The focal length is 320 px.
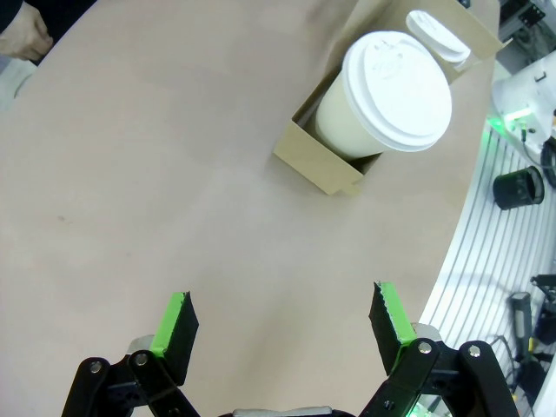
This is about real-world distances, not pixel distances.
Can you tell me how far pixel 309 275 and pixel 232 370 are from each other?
5.34 inches

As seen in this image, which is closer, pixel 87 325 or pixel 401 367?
pixel 401 367

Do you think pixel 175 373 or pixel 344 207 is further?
pixel 344 207

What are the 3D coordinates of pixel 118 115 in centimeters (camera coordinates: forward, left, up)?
(32.3, 18.5, 11.3)

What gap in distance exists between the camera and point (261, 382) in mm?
314

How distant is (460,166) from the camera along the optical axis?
1.331 ft

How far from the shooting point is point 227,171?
33.9 cm

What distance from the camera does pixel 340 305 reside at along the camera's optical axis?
0.343 m

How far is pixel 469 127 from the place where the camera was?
0.421 metres

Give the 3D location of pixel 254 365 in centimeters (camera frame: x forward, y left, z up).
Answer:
(31.6, 2.6, -16.6)

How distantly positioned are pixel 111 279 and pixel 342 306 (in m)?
0.258

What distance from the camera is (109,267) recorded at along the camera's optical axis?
30.1 cm

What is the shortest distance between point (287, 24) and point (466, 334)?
2.197 feet

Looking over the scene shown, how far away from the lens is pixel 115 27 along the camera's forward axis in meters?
0.334

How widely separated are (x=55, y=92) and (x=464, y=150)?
0.576 m

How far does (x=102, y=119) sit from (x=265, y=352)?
32.4 cm

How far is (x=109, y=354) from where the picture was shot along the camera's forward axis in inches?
11.29

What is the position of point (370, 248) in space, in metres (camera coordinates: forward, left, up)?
(0.359, -0.109, -0.042)

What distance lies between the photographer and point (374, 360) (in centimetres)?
34.2

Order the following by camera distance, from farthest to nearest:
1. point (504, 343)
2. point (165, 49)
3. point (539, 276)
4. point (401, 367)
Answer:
point (504, 343) → point (539, 276) → point (165, 49) → point (401, 367)

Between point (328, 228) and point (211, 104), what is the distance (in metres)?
0.197

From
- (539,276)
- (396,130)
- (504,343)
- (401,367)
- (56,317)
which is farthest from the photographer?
(504,343)

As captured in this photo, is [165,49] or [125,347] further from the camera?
[165,49]
